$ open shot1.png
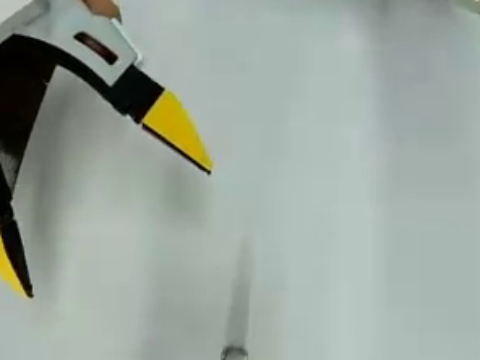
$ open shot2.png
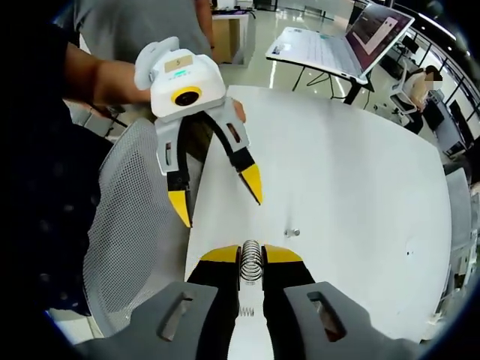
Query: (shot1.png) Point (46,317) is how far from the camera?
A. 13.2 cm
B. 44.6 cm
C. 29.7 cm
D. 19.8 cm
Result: D
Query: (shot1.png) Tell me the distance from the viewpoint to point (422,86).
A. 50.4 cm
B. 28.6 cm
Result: B
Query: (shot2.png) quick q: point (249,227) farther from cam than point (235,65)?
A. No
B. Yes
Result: A
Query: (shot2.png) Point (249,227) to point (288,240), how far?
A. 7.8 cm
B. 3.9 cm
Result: A
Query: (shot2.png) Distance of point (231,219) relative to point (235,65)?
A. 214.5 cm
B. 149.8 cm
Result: A
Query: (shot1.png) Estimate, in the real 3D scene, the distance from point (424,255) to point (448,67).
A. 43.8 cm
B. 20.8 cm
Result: B
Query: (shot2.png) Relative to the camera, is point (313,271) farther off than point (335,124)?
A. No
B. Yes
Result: A
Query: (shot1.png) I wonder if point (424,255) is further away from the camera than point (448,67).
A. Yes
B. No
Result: B
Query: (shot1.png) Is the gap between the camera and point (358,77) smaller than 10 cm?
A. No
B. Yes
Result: A
